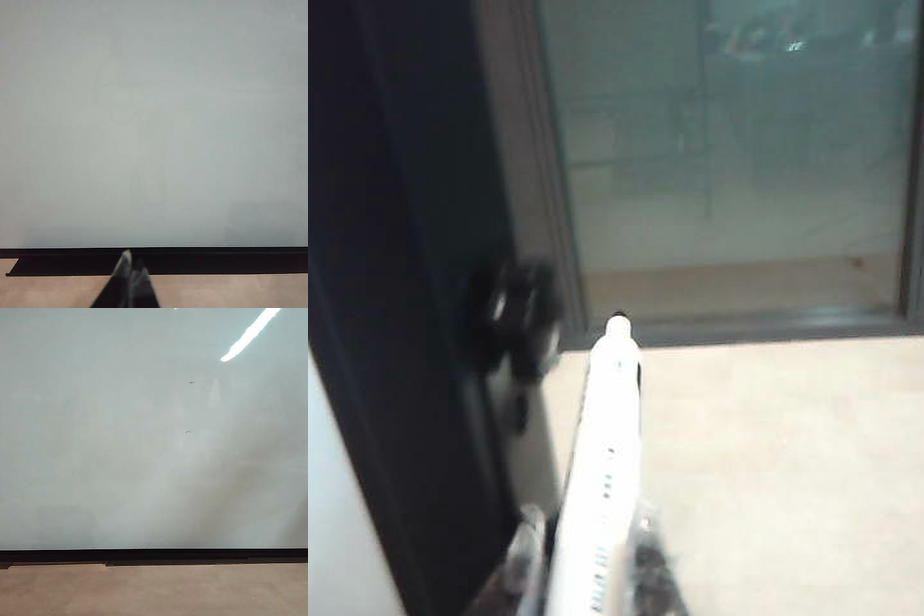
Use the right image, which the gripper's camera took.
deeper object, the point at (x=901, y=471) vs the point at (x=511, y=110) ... the point at (x=511, y=110)
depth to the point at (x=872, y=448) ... 137 cm
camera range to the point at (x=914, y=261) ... 169 cm
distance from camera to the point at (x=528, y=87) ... 157 cm
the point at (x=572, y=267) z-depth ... 180 cm
